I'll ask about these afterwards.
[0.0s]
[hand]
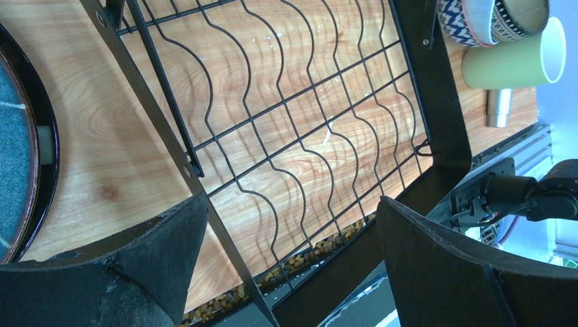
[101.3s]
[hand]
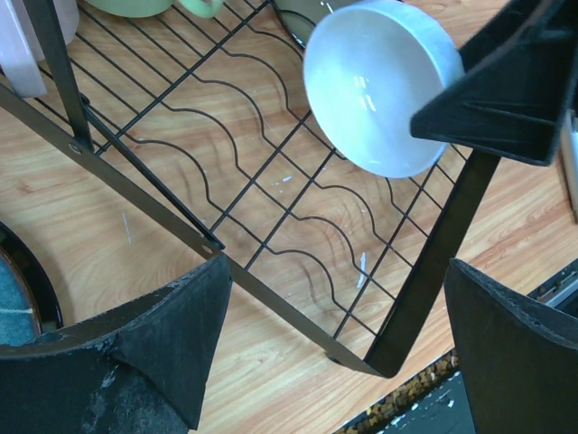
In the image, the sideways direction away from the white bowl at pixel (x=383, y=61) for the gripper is left.
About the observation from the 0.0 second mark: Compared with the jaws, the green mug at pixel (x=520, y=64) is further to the right in the image.
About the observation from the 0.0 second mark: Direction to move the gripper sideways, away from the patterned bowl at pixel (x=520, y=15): left.
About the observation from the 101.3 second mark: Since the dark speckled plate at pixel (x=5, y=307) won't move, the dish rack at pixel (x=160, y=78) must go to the left in the image to meet it.
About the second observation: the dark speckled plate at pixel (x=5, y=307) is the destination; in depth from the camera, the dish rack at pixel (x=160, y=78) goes closer
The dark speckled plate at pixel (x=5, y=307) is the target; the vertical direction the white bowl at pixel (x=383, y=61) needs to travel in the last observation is down.
